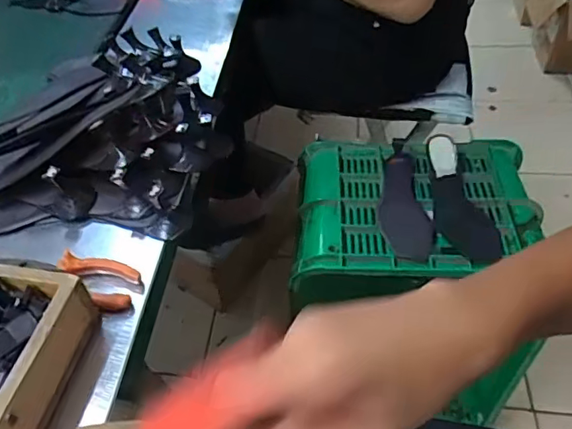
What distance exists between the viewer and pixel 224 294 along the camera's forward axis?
139.4cm

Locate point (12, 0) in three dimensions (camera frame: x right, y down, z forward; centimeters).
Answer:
(-54.8, -42.8, 100.9)

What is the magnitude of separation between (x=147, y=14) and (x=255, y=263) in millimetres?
685

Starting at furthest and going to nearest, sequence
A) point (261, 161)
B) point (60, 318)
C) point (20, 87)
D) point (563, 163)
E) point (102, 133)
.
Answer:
point (563, 163) > point (261, 161) > point (20, 87) > point (102, 133) > point (60, 318)

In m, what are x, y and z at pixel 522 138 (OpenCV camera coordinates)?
(0.875, -0.284, 1.975)

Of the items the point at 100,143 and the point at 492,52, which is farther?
the point at 492,52

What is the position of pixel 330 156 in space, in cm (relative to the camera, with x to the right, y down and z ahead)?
(8.2, -10.8, 97.3)

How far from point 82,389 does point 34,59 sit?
2.050ft

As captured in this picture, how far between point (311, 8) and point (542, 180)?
1.12m

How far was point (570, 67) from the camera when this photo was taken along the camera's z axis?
2.06 meters

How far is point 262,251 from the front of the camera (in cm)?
136.3

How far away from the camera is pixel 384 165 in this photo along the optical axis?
0.94m

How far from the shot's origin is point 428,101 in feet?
3.22

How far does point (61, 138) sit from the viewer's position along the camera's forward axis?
0.57m

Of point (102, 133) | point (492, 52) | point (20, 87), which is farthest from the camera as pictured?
point (492, 52)

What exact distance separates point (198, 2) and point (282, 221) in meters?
0.56

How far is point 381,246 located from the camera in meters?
0.80

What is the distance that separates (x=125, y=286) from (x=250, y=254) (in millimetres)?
853

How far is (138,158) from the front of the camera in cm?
56.9

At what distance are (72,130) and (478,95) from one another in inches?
71.08

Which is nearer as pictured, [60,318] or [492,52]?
[60,318]

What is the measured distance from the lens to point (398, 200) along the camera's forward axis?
0.93 meters
